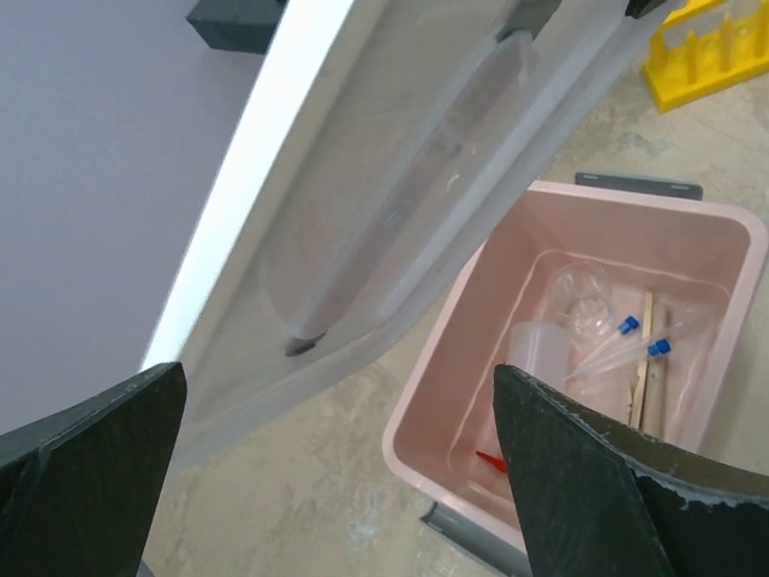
Would the lid @ (x=421, y=101) need to be moved right to sit directly in line with the unmoving gripper?
no
Which side of the image would the lid @ (x=421, y=101) move toward on its way to the smooth pink plastic bin @ (x=679, y=249), the left or the right?
right
So to get the lid @ (x=421, y=101) to the smooth pink plastic bin @ (x=679, y=249), are we moving it closer to the camera or farther from the camera?
farther
